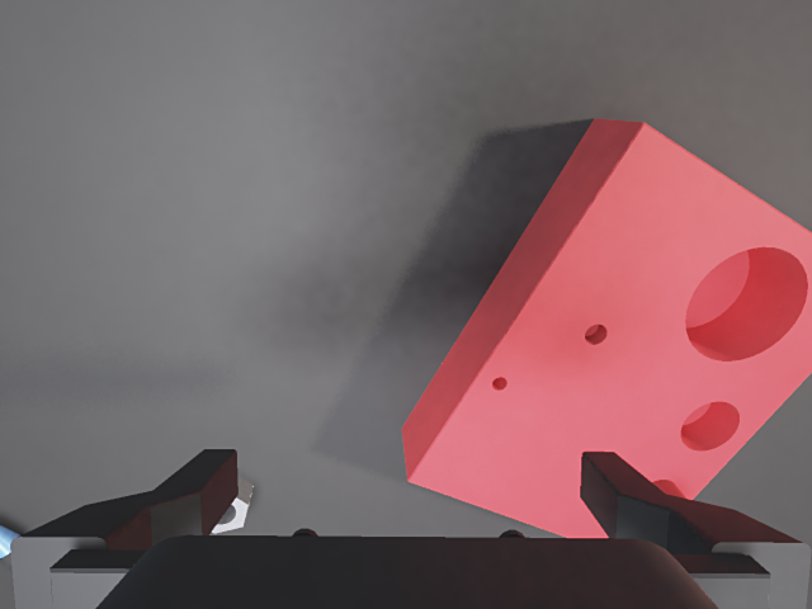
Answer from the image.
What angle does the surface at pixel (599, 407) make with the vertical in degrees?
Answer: 90
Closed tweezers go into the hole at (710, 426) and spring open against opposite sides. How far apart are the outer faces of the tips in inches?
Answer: 1
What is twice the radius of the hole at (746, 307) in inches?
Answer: 2
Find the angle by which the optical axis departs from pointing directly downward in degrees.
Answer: 24
